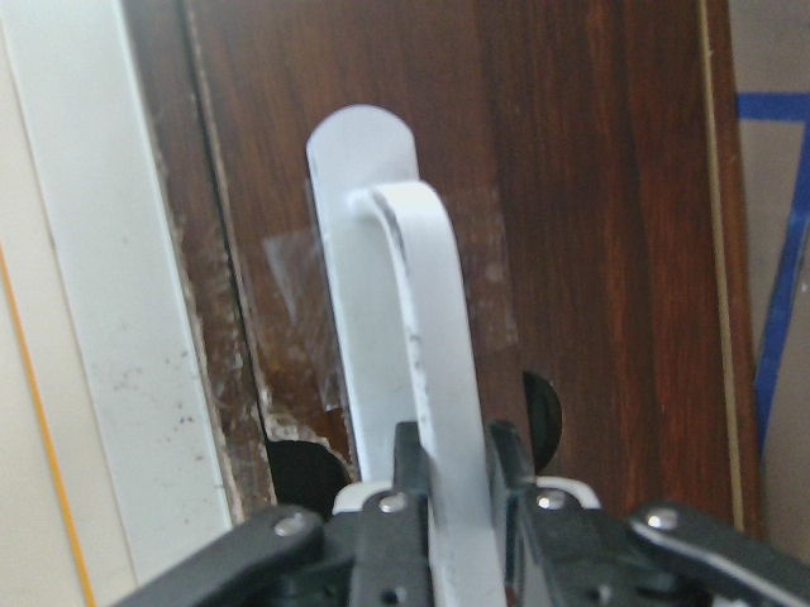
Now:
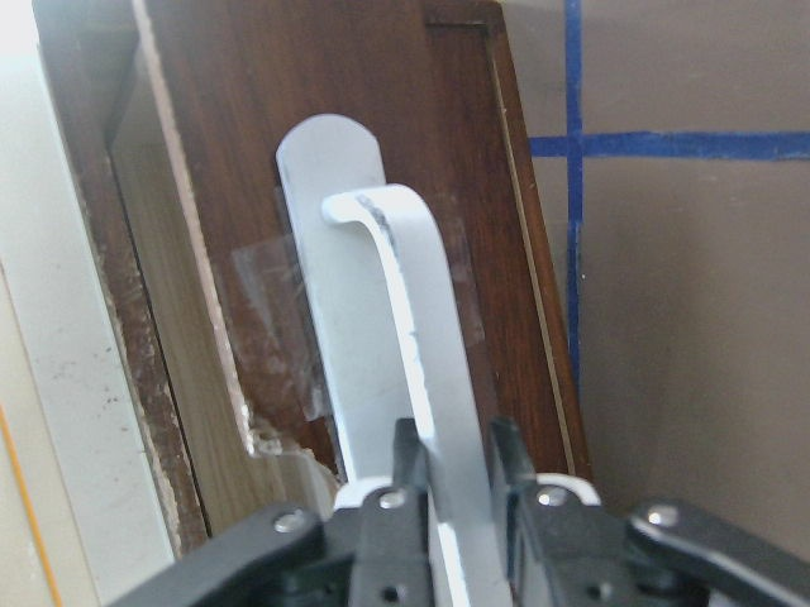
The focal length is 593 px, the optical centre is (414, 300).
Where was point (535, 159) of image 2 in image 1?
[747, 123]
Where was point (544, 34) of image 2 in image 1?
out of view
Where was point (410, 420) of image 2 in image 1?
moved
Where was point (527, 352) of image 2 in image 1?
[702, 378]
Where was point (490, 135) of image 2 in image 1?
[687, 88]
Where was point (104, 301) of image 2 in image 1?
[181, 292]
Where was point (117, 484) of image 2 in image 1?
[187, 528]
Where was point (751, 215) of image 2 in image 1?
out of view
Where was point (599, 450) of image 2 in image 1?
[776, 506]
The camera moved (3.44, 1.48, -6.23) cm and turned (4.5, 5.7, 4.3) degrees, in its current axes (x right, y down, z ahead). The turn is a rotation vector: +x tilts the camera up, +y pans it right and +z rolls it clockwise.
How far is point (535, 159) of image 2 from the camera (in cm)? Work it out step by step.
In image 1: (747, 123)
Lens distortion: small
With the camera's turn undone = (747, 123) rotated by (-4.5, -5.7, -4.3) degrees = (656, 159)
Disparity in x = 656 - 535 = 121 px
Pixels from centre = 656 - 414 = 242 px
Depth = (focal length · move right - pixels from centre · move ahead) / disparity = (593 · 3.44 - 242 · (-6.23)) / 121 = (2039.92 - (-1507.66)) / 121 = 3547.58 / 121 = 29.3 cm
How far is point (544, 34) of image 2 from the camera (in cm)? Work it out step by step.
In image 1: out of view, so can't triangulate
Depth ≈ 27.5 cm
